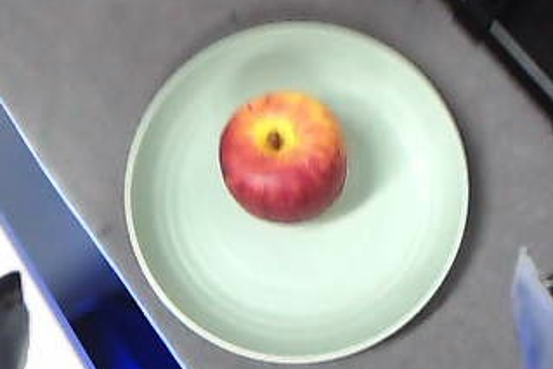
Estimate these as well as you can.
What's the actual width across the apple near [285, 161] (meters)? 0.068 m
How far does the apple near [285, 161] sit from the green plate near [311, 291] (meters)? 0.090 m
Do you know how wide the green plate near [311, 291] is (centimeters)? 19.9 cm
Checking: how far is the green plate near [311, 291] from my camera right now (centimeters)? 45.5 cm
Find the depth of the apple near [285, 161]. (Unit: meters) 0.410 m
